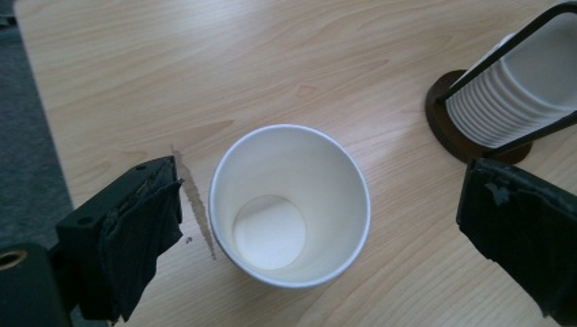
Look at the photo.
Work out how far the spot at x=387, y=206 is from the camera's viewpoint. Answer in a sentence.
That's 9.5 in.
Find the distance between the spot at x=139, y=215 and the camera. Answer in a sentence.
I'd say 2.8 in.
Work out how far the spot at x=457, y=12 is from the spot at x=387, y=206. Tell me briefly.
Roughly 11.1 in in a straight line.
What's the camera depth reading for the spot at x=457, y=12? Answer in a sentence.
It's roughly 14.2 in from the lens.
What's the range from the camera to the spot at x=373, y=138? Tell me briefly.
10.4 in, roughly.
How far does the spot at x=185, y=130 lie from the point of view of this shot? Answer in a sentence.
That's 9.3 in.
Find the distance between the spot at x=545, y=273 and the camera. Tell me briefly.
Maybe 2.6 in.
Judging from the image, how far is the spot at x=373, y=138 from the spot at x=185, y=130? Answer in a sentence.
The distance is about 6.4 in.
